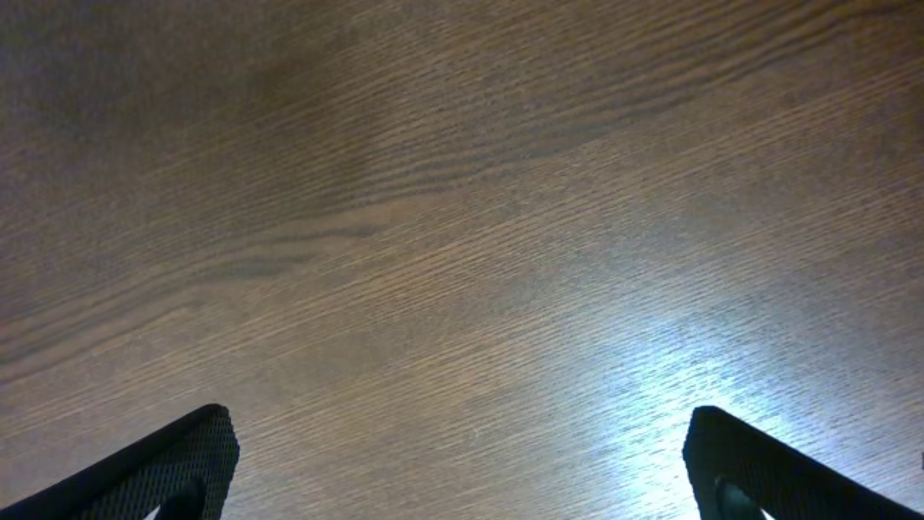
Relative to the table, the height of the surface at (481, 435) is zero centimetres.
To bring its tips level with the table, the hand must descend fourteen centimetres.
